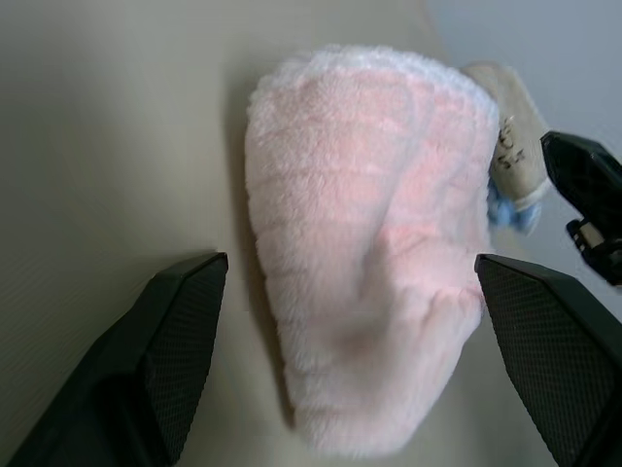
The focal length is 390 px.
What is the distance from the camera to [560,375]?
0.227 feet

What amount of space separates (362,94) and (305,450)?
0.093m

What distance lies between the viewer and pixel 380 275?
0.101 m

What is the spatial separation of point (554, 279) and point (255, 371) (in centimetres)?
7.2

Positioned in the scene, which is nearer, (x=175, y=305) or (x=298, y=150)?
(x=175, y=305)

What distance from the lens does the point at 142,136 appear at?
91 mm

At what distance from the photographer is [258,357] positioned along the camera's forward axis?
10.1cm

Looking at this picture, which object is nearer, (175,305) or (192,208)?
(175,305)

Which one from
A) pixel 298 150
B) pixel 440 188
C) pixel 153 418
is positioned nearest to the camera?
pixel 153 418

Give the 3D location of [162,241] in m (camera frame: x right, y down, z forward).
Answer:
(-0.034, 0.002, 0.089)

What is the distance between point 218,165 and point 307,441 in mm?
78

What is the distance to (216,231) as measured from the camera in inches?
3.92

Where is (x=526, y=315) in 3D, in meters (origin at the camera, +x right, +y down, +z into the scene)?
(0.045, 0.017, 0.079)

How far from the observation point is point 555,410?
0.230 ft

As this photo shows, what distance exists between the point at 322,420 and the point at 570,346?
2.32 inches

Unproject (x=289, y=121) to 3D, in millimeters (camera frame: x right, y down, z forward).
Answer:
(-5, -28, 93)

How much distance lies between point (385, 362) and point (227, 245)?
5.0 cm

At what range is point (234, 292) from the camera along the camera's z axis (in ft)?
0.330

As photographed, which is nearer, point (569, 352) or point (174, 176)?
point (569, 352)

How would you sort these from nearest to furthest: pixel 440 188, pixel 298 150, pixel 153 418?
pixel 153 418 → pixel 298 150 → pixel 440 188

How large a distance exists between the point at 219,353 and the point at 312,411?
0.092 feet

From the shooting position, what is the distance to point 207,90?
0.109 meters

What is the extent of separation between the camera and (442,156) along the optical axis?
12.1 cm
